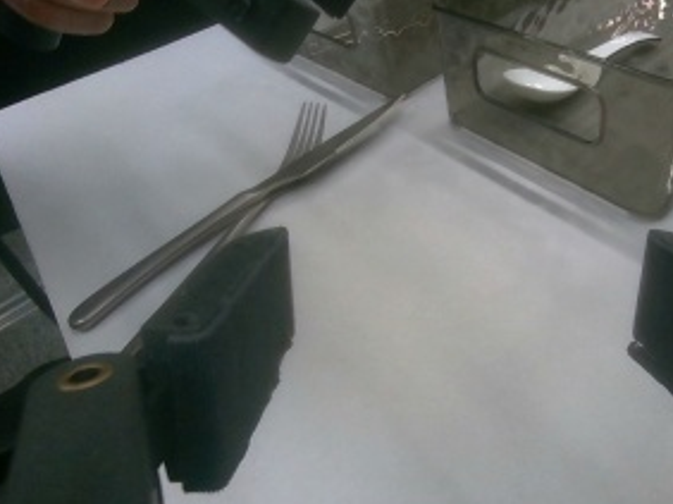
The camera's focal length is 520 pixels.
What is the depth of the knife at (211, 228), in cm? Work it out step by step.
Actual size ~ 23.5 cm
Opposite edges: (70, 325), (405, 96)
Apparent size = sqrt((405 - 70)**2 + (325 - 96)**2) = 406 px
Distance from the camera = focal length * actual size / apparent size = 520 * 23.5 / 406 = 30.1 cm
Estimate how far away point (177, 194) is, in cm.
32.4
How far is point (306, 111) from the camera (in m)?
0.375
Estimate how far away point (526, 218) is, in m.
0.266
